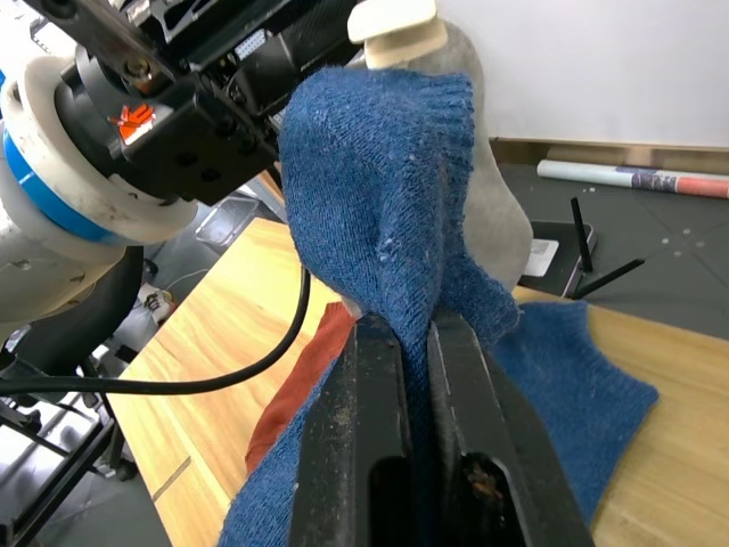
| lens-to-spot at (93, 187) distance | 13.8 centimetres |
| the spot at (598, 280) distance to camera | 97.2 centimetres |
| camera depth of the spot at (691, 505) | 21.6 centimetres |
